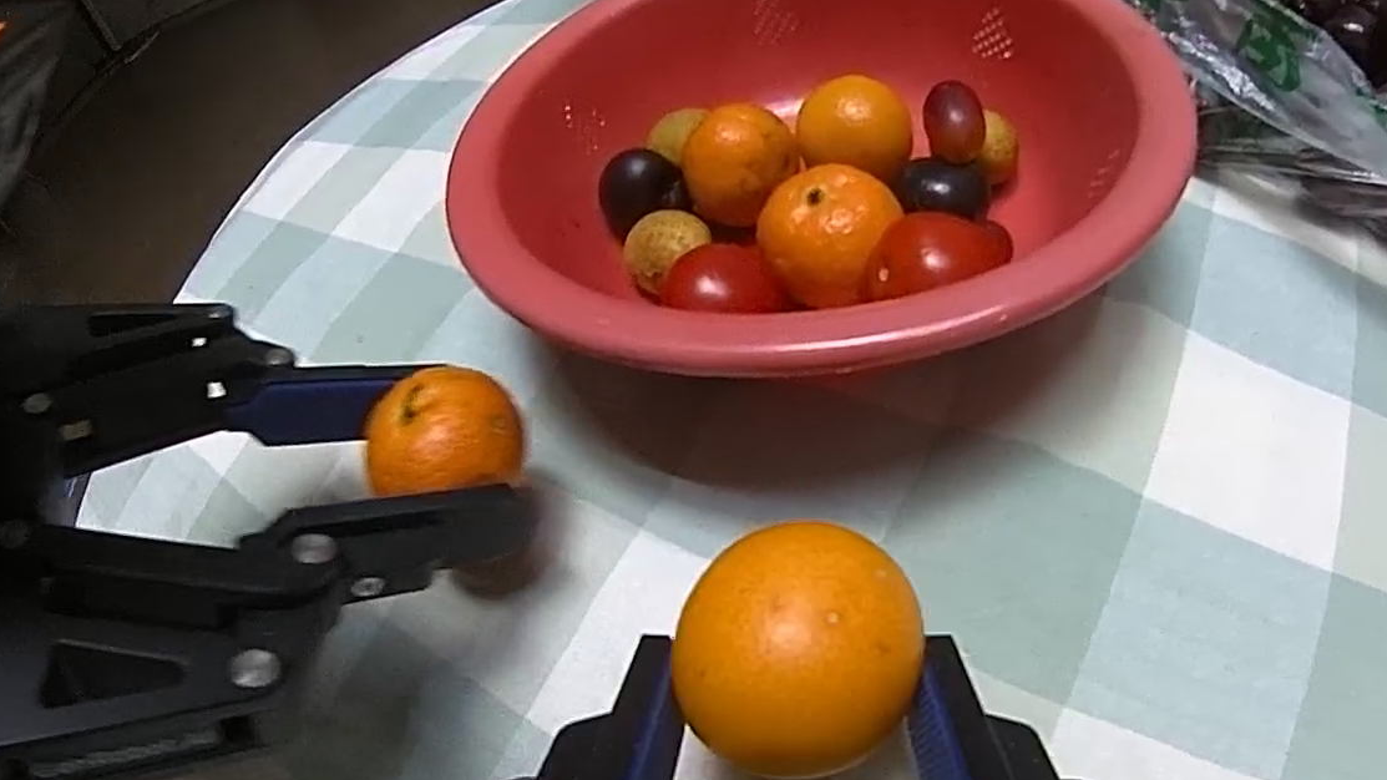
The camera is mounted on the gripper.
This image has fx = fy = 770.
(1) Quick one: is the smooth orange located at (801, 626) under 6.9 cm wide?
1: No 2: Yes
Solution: 2: Yes
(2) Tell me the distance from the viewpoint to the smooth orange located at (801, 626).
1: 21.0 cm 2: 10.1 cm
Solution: 2: 10.1 cm
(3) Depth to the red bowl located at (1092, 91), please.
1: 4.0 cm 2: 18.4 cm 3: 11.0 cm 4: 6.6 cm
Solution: 2: 18.4 cm
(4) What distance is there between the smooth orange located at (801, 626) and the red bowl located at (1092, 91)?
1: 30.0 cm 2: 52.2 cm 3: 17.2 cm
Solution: 3: 17.2 cm
